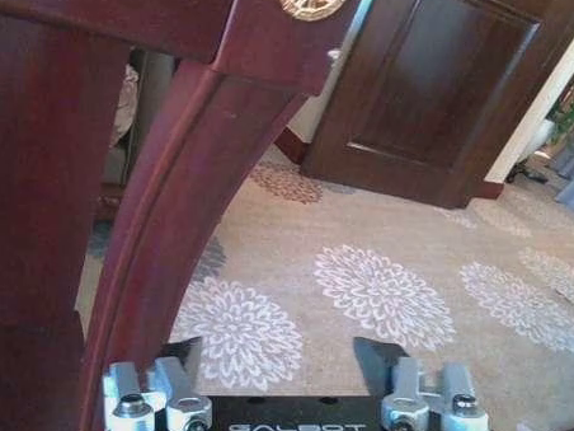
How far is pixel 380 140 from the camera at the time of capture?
2.005 meters

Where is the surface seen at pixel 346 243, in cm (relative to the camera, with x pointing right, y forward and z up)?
(18.9, 162.3, -9.2)

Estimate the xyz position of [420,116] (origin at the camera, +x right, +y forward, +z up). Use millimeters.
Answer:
(521, 1997, 386)

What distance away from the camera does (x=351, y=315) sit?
1.288m

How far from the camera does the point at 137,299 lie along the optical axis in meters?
0.401

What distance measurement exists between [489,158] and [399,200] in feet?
1.462

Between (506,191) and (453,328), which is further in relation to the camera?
(506,191)

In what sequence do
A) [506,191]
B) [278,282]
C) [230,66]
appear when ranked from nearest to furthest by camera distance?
1. [230,66]
2. [278,282]
3. [506,191]

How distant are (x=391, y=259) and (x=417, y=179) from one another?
0.614 meters

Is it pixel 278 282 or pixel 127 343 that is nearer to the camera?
pixel 127 343

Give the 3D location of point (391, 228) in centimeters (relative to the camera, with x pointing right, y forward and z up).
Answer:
(38.4, 186.1, -4.8)

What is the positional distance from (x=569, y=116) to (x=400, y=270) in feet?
6.632

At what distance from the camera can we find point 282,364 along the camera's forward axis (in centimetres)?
104.4

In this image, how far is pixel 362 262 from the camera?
155.4 centimetres

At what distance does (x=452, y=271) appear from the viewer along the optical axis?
1746mm

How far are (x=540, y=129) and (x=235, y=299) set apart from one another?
7.621 feet

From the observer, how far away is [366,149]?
1.999m

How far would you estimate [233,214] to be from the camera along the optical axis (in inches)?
59.41

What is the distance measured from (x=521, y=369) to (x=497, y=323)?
0.646 ft

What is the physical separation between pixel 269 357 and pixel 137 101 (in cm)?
60.0

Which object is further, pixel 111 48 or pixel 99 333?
pixel 111 48

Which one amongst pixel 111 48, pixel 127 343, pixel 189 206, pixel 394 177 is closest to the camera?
pixel 189 206

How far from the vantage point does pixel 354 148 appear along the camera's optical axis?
1.982m
